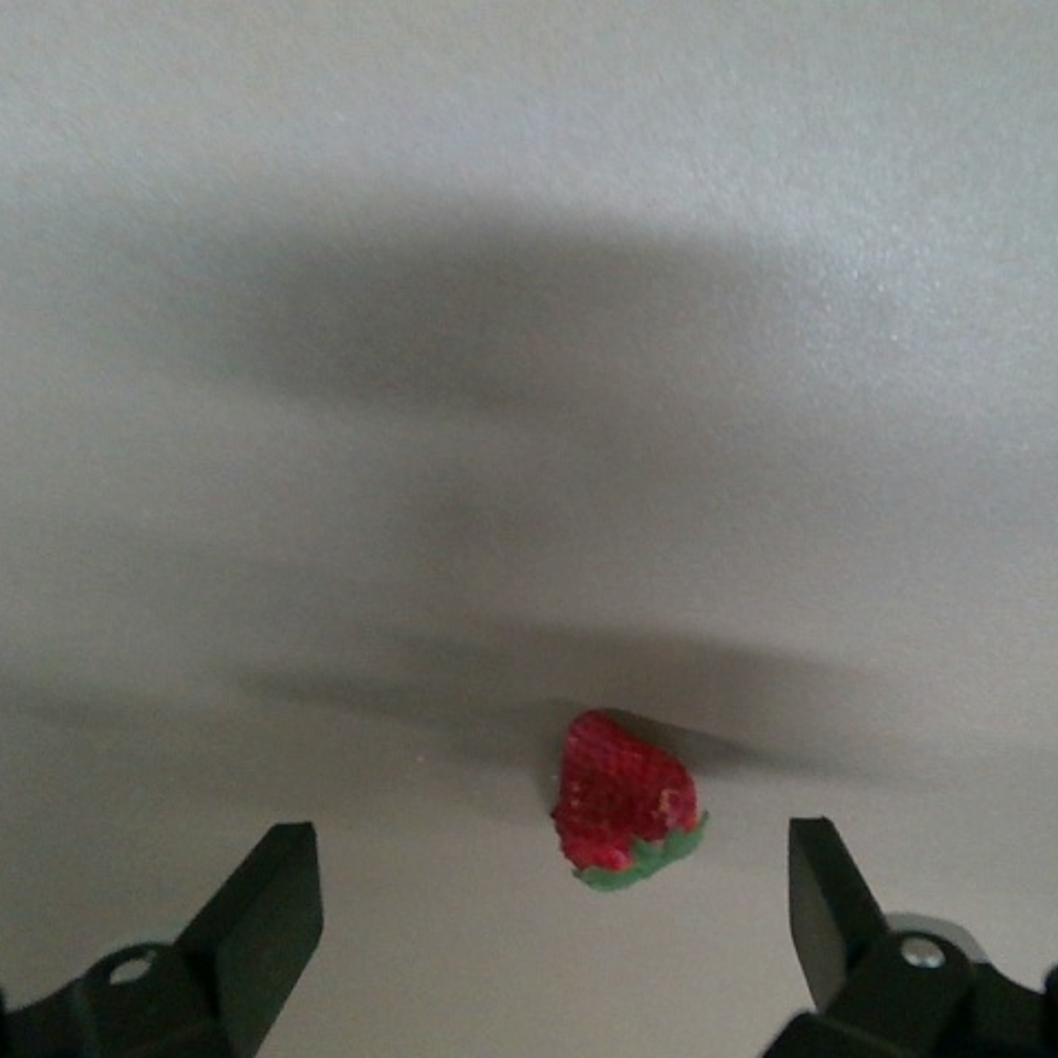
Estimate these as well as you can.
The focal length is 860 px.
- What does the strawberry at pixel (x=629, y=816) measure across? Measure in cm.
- 2.9 centimeters
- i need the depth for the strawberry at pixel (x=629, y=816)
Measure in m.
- 0.178 meters
